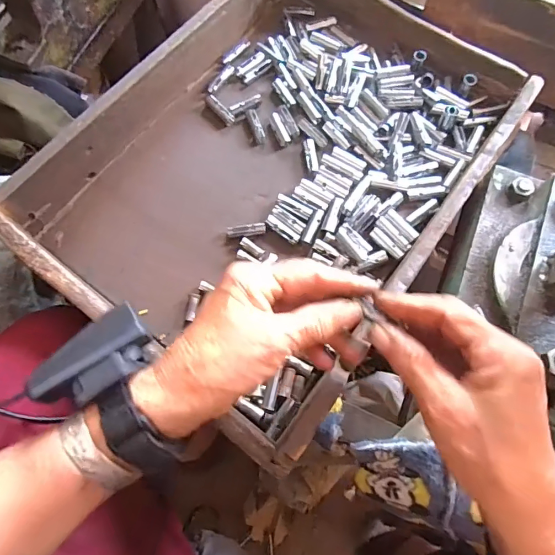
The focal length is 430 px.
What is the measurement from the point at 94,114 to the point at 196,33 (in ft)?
0.442

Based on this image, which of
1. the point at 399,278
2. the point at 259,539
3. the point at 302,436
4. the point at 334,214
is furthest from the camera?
the point at 259,539

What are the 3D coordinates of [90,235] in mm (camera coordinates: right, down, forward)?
(-184, -42, 422)

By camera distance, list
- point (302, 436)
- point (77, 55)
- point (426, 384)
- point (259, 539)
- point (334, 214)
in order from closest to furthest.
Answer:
point (426, 384)
point (302, 436)
point (334, 214)
point (77, 55)
point (259, 539)

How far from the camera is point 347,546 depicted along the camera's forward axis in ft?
2.400

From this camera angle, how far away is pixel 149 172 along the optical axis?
44.1 centimetres

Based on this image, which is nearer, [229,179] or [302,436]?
[302,436]

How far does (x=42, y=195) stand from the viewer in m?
0.388

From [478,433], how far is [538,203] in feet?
0.884

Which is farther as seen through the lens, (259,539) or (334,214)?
(259,539)

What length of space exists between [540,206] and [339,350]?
0.856 feet

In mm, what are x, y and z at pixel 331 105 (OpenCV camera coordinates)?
(59, -188, 462)

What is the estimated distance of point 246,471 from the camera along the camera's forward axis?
74.6cm

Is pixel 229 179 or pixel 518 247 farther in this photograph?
pixel 229 179

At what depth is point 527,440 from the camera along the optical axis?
22.4 centimetres

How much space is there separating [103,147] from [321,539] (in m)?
0.683

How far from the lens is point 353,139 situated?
1.484ft

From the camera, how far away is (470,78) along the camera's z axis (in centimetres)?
43.7

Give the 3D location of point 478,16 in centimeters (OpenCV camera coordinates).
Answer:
(23.2, -30.3, 48.6)

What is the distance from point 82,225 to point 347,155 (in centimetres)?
27.8

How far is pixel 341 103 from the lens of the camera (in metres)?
0.462

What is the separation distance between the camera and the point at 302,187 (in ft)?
1.426

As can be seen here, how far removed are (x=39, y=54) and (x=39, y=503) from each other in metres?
0.495
